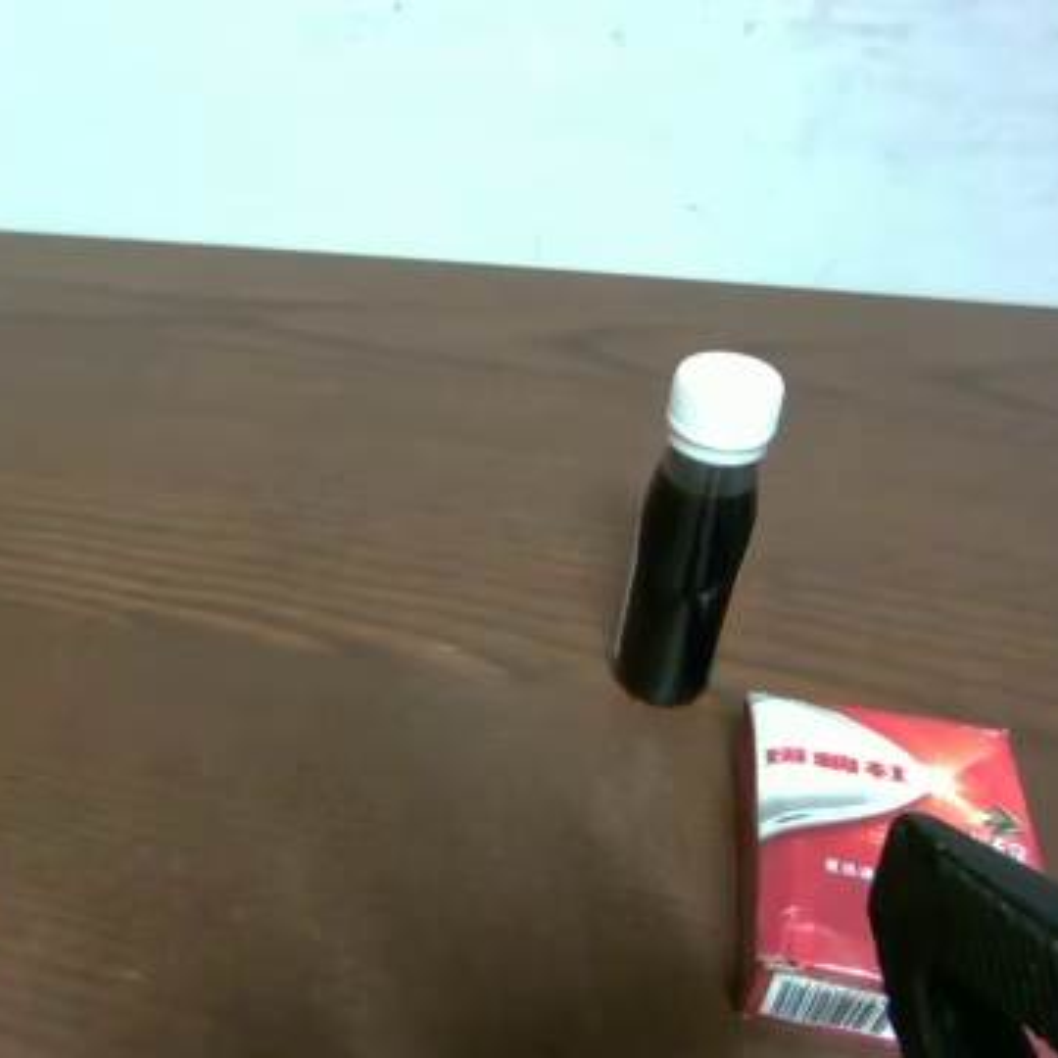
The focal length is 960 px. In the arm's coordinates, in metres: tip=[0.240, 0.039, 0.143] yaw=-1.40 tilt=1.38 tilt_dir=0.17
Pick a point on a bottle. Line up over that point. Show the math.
Bottle: pixel (727, 386)
Spot straight below the gripper: below the image
Gap right in the image ≈ 0.088 m
Gap up in the image ≈ 0.169 m
Image right, in the arm's axes = (cos(yaw), sin(yaw)) = (cos(-1.40), sin(-1.40)) = (0.170, -0.985)
Image up, in the arm's axes = (-sin(yaw), cos(yaw)) = (0.985, 0.170)
Move = gap right × image right + gap up × image up = 0.088 × (0.170, -0.985) + 0.169 × (0.985, 0.170) = (0.181, -0.058) m
Target = tip + move = (0.240, 0.039) + (0.181, -0.058) = (0.421, -0.019) m
Distance to move = √(0.181² + (-0.058)²) = 0.190 m
Lined up before moving (within 0.02 m)? 0.190 ≥ 0.02, so no
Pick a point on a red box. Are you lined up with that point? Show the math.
Red box: pixel (844, 765)
Spot straight below the gripper: below the image
Gap right in the image ≈ 0.123 m
Gap up in the image ≈ 0.112 m
Image right, in the arm's axes = (cos(yaw), sin(yaw)) = (cos(-1.40), sin(-1.40)) = (0.170, -0.985)
Image up, in the arm's axes = (-sin(yaw), cos(yaw)) = (0.985, 0.170)
Move = gap right × image right + gap up × image up = 0.123 × (0.170, -0.985) + 0.112 × (0.985, 0.170) = (0.131, -0.102) m
Target = tip + move = (0.240, 0.039) + (0.131, -0.102) = (0.371, -0.063) m
Distance to move = √(0.131² + (-0.102)²) = 0.166 m
Lined up (within 0.02 m)? 0.166 ≥ 0.02, so no
